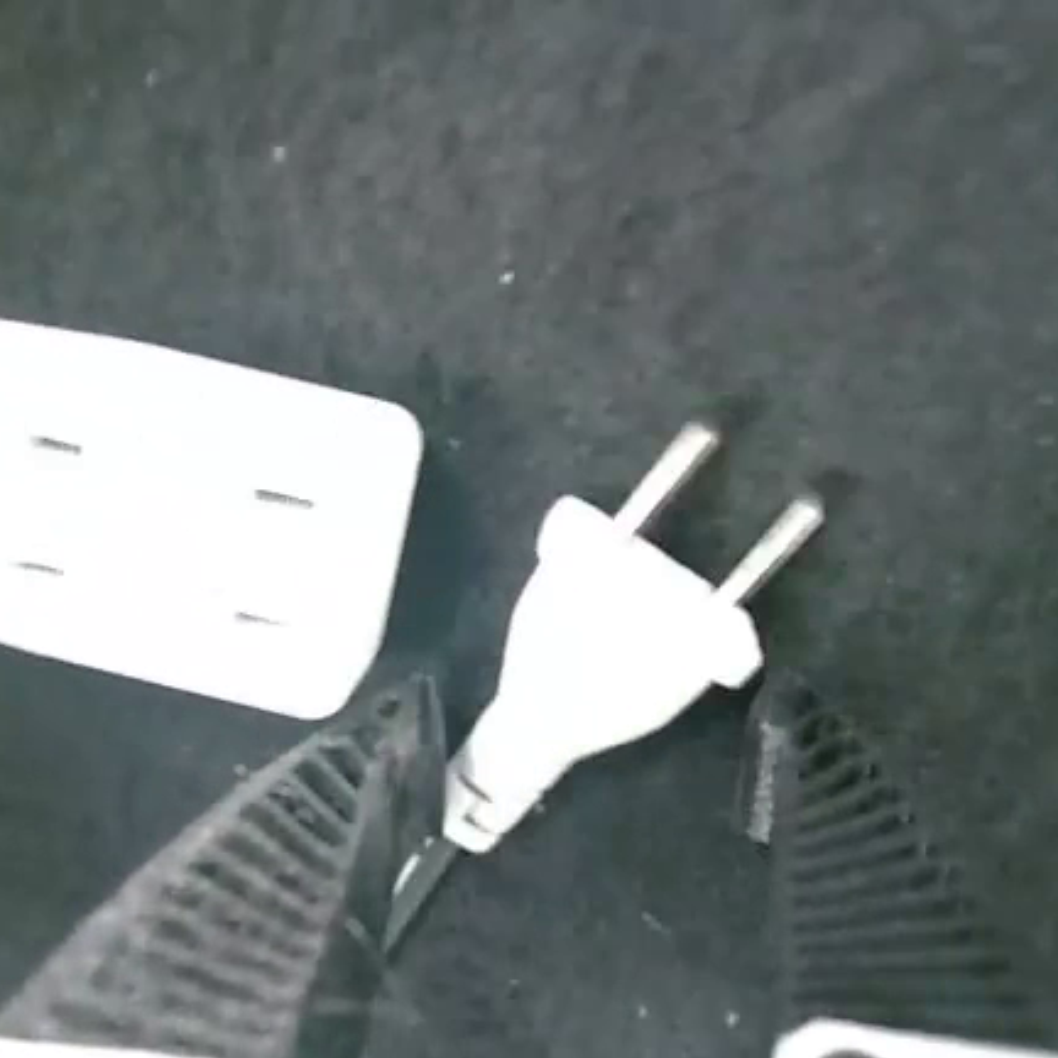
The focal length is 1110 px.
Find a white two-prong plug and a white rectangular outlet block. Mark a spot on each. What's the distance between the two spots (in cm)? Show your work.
White two-prong plug: pixel (608, 642), depth ≈ 11.4 cm
White rectangular outlet block: pixel (131, 513), depth ≈ 10.5 cm
Gap across the image ≈ 4.8 cm
Depth gap = 11.4 − 10.5 = 0.9 cm
Straight-line distance = √(gap across the image² + depth gap²) = √(4.8² + 0.9²) = 4.9 cm
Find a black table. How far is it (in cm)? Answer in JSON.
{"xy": [1024, 221], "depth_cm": 11.1}
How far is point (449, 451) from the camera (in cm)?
12.0
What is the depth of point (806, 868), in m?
0.097
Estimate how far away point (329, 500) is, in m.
0.104
